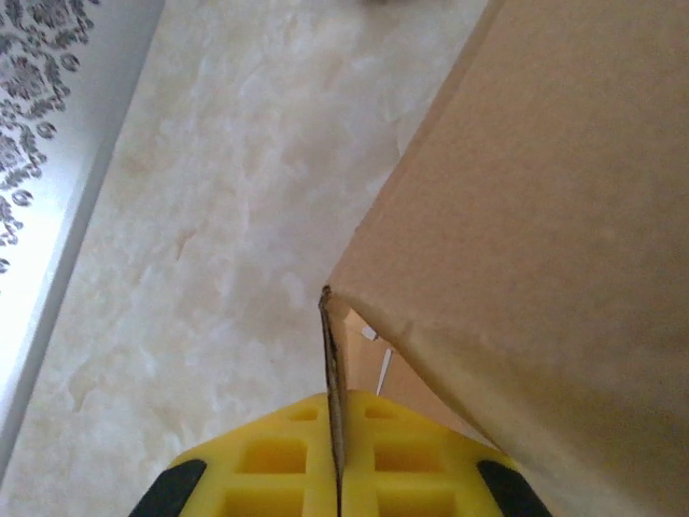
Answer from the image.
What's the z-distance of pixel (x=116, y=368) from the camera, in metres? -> It's 0.336 m away.
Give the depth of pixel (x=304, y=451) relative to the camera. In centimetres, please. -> I'd estimate 7.1 cm.
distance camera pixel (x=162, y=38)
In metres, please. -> Roughly 0.369 m from the viewpoint.
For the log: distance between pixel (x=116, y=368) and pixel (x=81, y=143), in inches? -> Around 7.9 in.
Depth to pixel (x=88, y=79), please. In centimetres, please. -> 36.3 cm or so.
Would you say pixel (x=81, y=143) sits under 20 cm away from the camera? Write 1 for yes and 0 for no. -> 0
